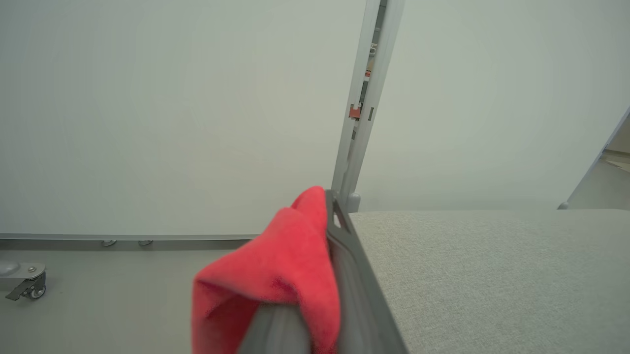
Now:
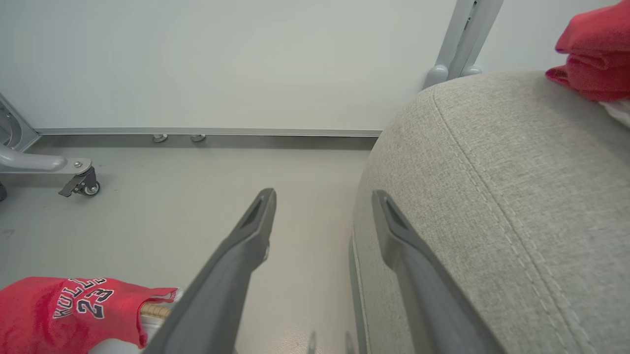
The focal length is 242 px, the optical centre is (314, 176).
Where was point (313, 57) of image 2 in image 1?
[248, 187]
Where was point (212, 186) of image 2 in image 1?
[156, 286]
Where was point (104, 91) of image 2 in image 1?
[72, 205]
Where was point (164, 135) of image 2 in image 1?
[113, 240]
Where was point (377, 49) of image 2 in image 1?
[291, 183]
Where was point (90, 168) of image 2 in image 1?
[43, 273]
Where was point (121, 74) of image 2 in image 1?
[93, 194]
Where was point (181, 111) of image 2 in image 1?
[138, 222]
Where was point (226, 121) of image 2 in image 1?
[175, 229]
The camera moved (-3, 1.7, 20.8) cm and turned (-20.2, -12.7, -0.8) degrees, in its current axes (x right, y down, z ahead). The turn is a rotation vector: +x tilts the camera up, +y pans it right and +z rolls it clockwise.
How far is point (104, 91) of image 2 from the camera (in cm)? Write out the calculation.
Match in image 1: (72, 205)
Lens distortion: too large to triangulate
Estimated depth ≈ 49.6 cm
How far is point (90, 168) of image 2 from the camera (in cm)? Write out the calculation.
Match in image 1: (43, 273)
Lens distortion: too large to triangulate
Estimated depth ≈ 50.9 cm
